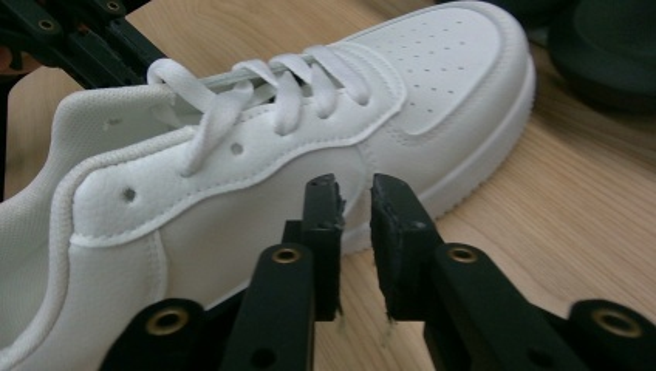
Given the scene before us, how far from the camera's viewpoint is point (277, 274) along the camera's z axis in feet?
0.217

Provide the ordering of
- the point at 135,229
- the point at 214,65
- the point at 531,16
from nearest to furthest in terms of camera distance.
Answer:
the point at 135,229 < the point at 531,16 < the point at 214,65

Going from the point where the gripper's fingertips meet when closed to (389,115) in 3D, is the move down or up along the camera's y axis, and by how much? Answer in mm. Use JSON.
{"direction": "up", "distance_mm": 34}

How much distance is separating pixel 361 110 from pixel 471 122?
0.046 metres

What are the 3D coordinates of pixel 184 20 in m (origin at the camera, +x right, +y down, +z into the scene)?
(-0.144, -0.168, 0.339)

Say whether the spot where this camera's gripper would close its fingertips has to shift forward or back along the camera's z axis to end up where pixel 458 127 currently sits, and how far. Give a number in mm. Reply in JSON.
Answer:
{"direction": "forward", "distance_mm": 19}

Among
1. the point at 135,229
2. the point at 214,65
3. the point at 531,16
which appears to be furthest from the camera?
the point at 214,65

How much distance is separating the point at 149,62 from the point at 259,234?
0.346 ft

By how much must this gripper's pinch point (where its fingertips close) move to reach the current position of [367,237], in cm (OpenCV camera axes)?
(0.9, 1.4, 3.6)

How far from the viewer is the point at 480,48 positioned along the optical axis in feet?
0.445

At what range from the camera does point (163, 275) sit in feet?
0.306

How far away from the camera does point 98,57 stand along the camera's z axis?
0.460 ft

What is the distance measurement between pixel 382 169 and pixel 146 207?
78 mm

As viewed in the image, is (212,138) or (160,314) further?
(212,138)

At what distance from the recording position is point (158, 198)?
93mm

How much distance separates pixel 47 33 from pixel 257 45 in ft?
0.540

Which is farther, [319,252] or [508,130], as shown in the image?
[508,130]

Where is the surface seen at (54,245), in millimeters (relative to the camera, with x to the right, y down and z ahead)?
(-70, 15, 86)

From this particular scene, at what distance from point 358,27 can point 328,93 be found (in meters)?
0.168

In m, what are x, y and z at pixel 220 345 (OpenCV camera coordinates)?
(-0.020, 0.030, 0.064)

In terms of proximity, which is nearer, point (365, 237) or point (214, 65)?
point (365, 237)

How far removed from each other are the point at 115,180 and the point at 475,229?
0.143 m

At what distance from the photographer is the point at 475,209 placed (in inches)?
6.30

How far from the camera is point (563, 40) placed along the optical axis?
0.504 feet

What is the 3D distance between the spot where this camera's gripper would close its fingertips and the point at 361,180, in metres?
0.014

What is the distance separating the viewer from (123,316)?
9.2cm

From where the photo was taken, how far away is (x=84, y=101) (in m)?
0.105
